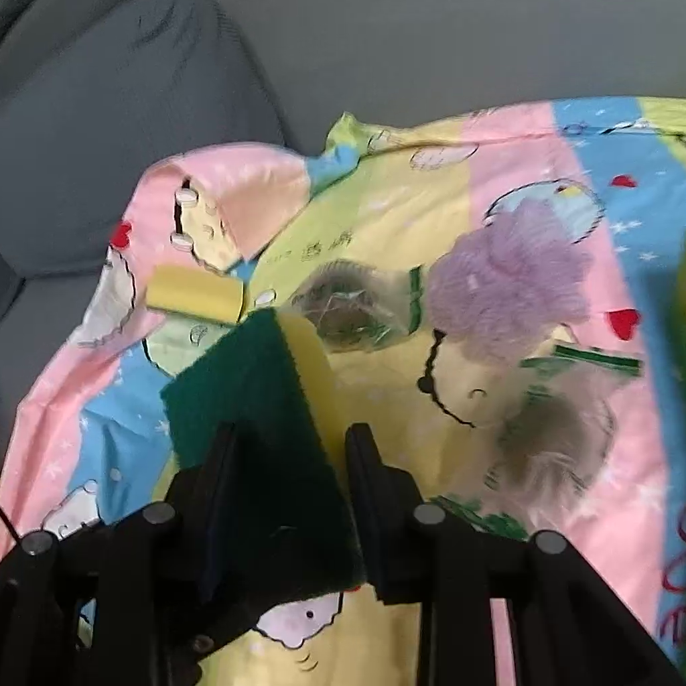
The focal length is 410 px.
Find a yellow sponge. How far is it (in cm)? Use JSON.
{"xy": [196, 292], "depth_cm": 39.3}
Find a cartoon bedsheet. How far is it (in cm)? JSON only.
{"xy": [319, 685], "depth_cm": 16.3}
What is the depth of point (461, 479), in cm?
17.9
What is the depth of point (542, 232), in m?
0.234
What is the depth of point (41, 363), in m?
0.534
